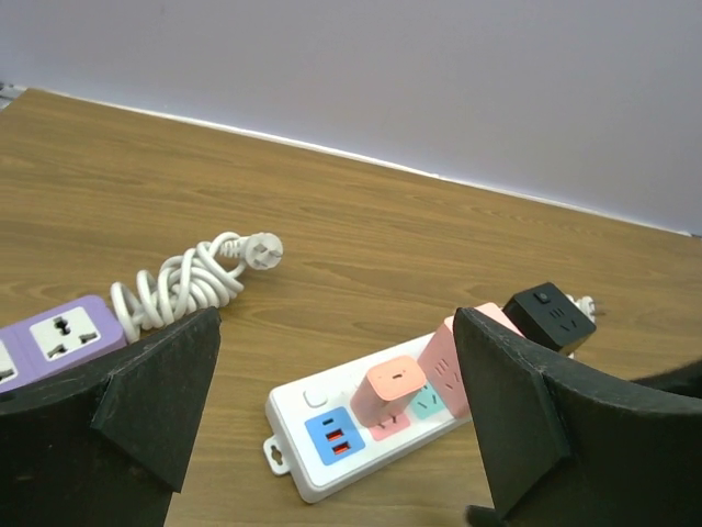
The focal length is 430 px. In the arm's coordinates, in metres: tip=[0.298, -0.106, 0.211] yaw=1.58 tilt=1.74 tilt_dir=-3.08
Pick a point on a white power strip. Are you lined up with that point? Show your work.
White power strip: pixel (305, 408)
Spot straight below the gripper: (260, 518)
Error right in the picture ≈ 0.018 m
Error up in the picture ≈ 0.063 m
Picture right, in the arm's axes = (cos(yaw), sin(yaw)) = (cos(1.58), sin(1.58)) = (-0.009, 1.000)
Picture up, in the arm's axes = (-sin(yaw), cos(yaw)) = (-1.000, -0.009)
Move = error right × picture right + error up × picture up = 0.018 × (-0.009, 1.000) + 0.063 × (-1.000, -0.009) = (-0.063, 0.017) m
New position = tip + move = (0.298, -0.106) + (-0.063, 0.017) = (0.235, -0.089) m
Length of the move = √((-0.063)² + 0.017²) = 0.065 m
Lined up (within 0.02 m)? 0.065 ≥ 0.02, so no
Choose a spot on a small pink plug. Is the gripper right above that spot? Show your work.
Small pink plug: pixel (391, 383)
Spot straight below the gripper: (260, 518)
Error right in the picture ≈ 0.069 m
Error up in the picture ≈ 0.066 m
Picture right, in the arm's axes = (cos(yaw), sin(yaw)) = (cos(1.58), sin(1.58)) = (-0.009, 1.000)
Picture up, in the arm's axes = (-sin(yaw), cos(yaw)) = (-1.000, -0.009)
Move = error right × picture right + error up × picture up = 0.069 × (-0.009, 1.000) + 0.066 × (-1.000, -0.009) = (-0.067, 0.068) m
New position = tip + move = (0.298, -0.106) + (-0.067, 0.068) = (0.231, -0.038) m
Length of the move = √((-0.067)² + 0.068²) = 0.095 m
Lined up (within 0.02 m)? 0.095 ≥ 0.02, so no
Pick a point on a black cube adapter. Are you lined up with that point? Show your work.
Black cube adapter: pixel (542, 312)
Spot straight below the gripper: (260, 518)
Error right in the picture ≈ 0.203 m
Error up in the picture ≈ 0.149 m
Picture right, in the arm's axes = (cos(yaw), sin(yaw)) = (cos(1.58), sin(1.58)) = (-0.009, 1.000)
Picture up, in the arm's axes = (-sin(yaw), cos(yaw)) = (-1.000, -0.009)
Move = error right × picture right + error up × picture up = 0.203 × (-0.009, 1.000) + 0.149 × (-1.000, -0.009) = (-0.151, 0.202) m
New position = tip + move = (0.298, -0.106) + (-0.151, 0.202) = (0.147, 0.096) m
Length of the move = √((-0.151)² + 0.202²) = 0.252 m
Lined up (within 0.02 m)? 0.252 ≥ 0.02, so no
